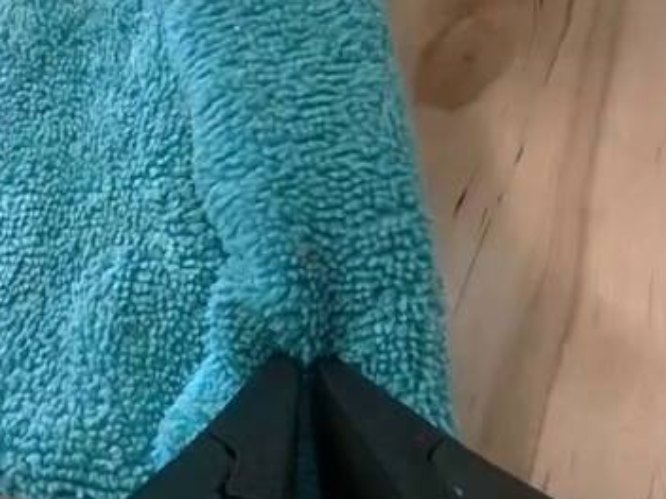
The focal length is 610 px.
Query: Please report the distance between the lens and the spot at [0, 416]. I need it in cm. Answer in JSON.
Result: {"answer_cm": 10.9}
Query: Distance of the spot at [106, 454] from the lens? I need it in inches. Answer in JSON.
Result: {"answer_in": 4.2}
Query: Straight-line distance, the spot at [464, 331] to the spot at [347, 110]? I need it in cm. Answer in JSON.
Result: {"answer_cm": 4.7}
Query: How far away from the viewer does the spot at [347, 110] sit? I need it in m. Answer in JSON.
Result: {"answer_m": 0.115}
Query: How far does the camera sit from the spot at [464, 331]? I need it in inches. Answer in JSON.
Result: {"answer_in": 4.6}
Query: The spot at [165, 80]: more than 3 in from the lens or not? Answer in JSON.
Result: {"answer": true}
